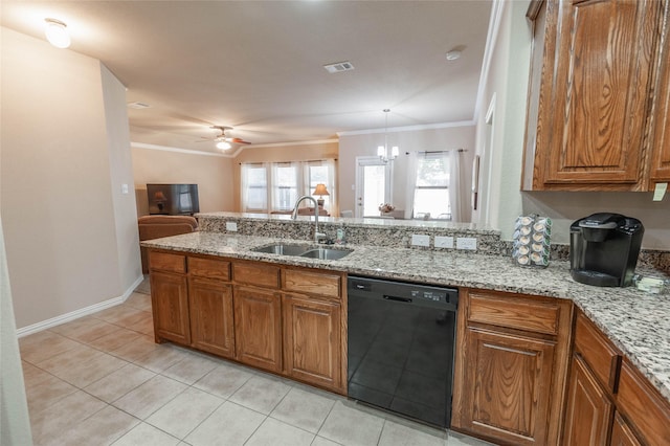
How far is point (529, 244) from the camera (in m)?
1.617
